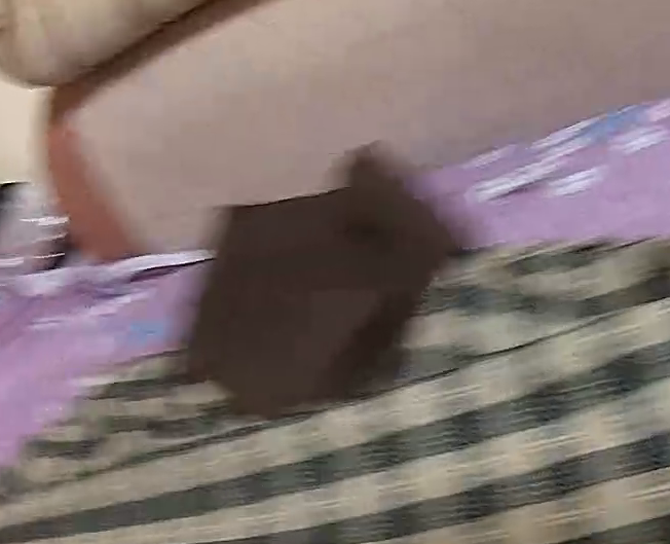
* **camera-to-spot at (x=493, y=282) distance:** 24.7 cm
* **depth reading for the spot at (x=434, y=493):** 18.9 cm
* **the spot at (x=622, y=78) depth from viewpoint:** 36.3 cm
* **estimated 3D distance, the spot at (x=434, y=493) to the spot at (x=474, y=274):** 9.7 cm
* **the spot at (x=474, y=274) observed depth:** 25.3 cm
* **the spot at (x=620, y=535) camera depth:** 14.6 cm
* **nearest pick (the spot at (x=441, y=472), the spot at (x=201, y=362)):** the spot at (x=441, y=472)
